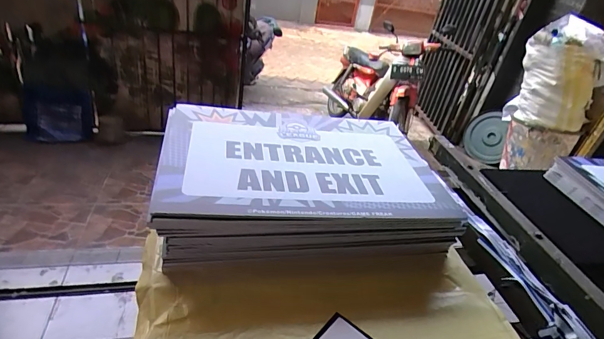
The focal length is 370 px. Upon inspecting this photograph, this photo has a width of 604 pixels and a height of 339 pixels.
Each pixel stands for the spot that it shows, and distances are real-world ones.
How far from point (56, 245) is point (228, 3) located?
5.128ft

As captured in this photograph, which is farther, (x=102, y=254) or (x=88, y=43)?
(x=88, y=43)

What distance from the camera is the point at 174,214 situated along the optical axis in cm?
60.0

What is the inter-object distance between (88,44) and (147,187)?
3.285ft

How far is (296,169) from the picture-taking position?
0.773 metres

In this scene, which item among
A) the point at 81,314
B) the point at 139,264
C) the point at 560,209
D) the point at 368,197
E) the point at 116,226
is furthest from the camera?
the point at 116,226

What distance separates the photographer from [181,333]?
22.38 inches

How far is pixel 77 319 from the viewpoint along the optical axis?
150.7 centimetres

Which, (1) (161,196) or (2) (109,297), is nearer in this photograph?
(1) (161,196)

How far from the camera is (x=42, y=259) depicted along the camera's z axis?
1.677 meters

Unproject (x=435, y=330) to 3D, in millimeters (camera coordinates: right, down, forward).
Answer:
(231, 279, 643)

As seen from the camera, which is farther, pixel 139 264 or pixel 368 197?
pixel 139 264

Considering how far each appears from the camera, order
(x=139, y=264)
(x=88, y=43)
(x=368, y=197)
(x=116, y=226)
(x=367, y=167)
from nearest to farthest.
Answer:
(x=368, y=197) → (x=367, y=167) → (x=139, y=264) → (x=116, y=226) → (x=88, y=43)

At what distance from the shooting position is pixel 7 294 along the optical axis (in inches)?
59.38

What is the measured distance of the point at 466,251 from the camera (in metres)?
0.830

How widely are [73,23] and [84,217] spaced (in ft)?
3.902

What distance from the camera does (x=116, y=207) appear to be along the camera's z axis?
2104 mm

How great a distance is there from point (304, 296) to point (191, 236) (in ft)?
0.733

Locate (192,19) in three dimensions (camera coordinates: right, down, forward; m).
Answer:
(-0.701, -0.967, 2.386)

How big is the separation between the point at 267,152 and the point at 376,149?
10.78 inches

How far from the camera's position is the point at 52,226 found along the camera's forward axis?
6.072 feet

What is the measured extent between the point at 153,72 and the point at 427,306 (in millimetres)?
2419

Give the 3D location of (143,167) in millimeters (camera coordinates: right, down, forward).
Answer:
(-989, -10, 2316)
